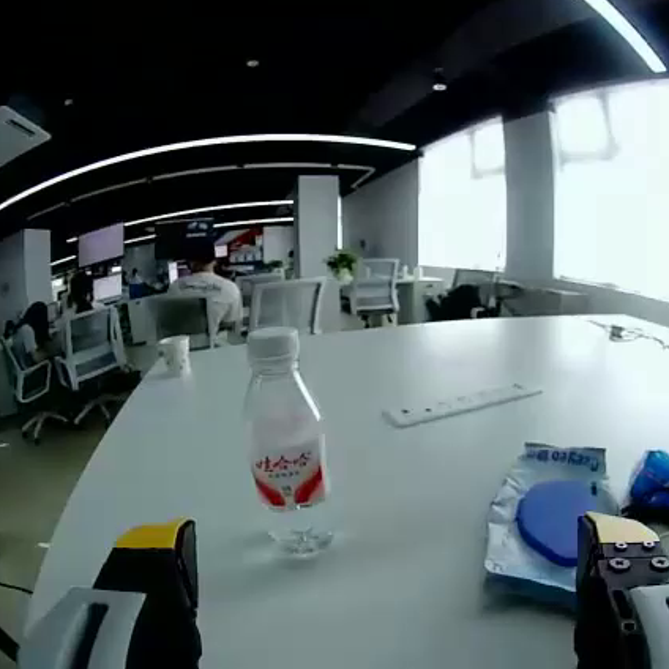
Input: How wide should I open the fingers to get around the bottle? [inches]
Output: roughly 1.9 inches
Input: Which is nearer in depth, the white paper cup at 174,347 or the white strip at 243,138?
Output: I'd say the white paper cup.
Input: How far are the white paper cup at 174,347 and the bottle at 283,414 from each other? [inches]
Output: Around 23.3 inches.
